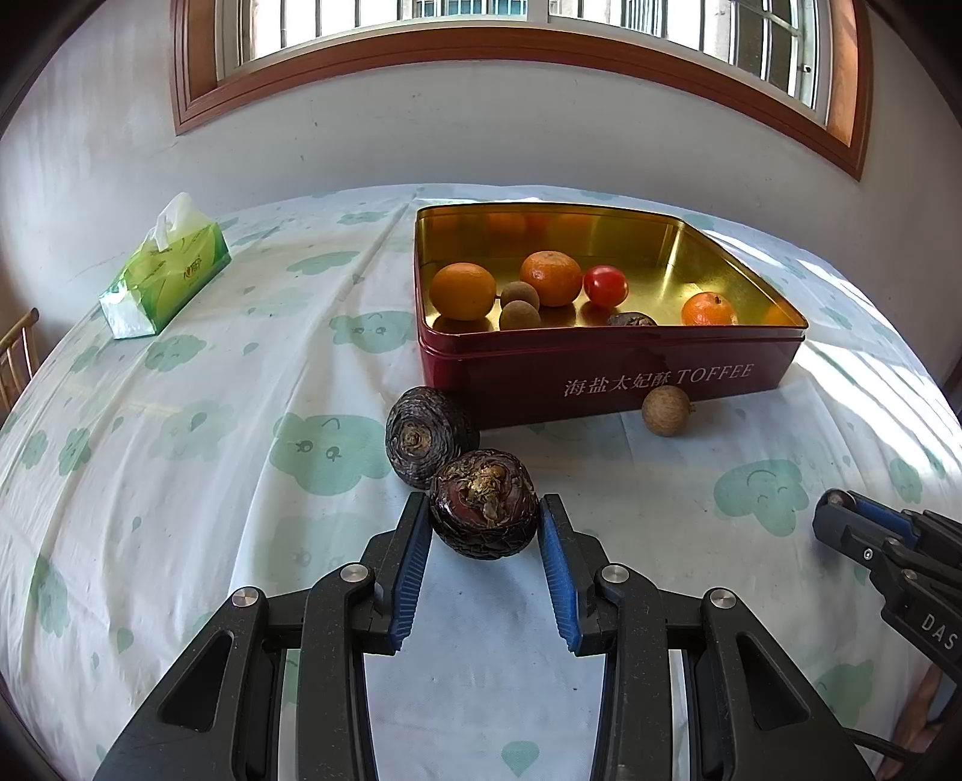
If a sheet were pulled sideways across the picture so it covered the green tissue pack near (x=181, y=253) before the wrinkly dark fruit near (x=428, y=429), which side would it come from, left or right?
A) left B) right
A) left
If this photo were rotated a quarter turn counterclockwise, would the small brown fruit near (x=666, y=408) end up above or below the green tissue pack near (x=181, y=253)?
A) above B) below
A) above
If this picture were rotated 90 degrees clockwise, which of the small brown fruit near (x=666, y=408) or the green tissue pack near (x=181, y=253) would be further left?
A) the small brown fruit B) the green tissue pack
A) the small brown fruit
Which side of the small brown fruit near (x=666, y=408) needs a block so the wrinkly dark fruit near (x=428, y=429) can't slide sideways into it, left or right, from the camera's view?
A) left B) right
A) left
